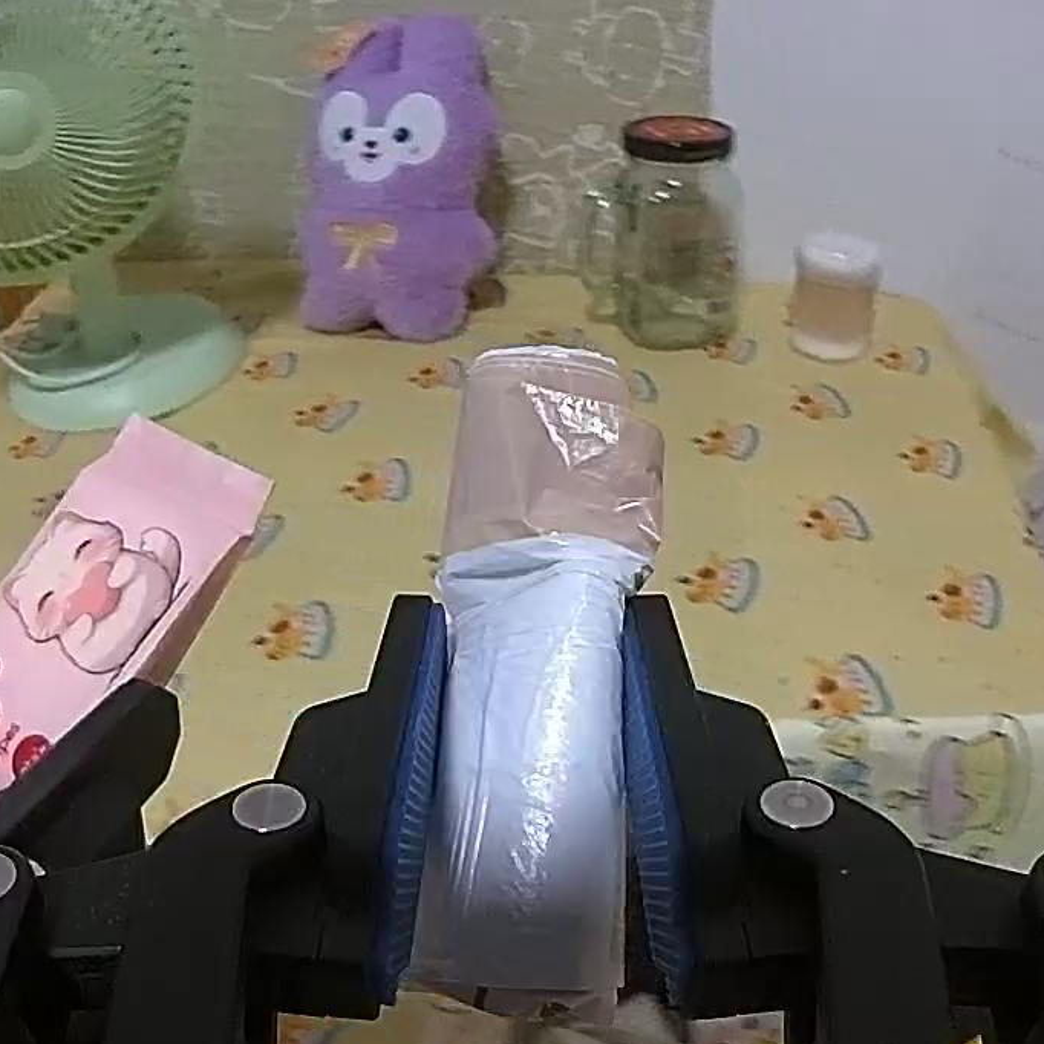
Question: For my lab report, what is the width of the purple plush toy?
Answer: 11.4 cm.

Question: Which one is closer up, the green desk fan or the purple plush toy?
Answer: The green desk fan.

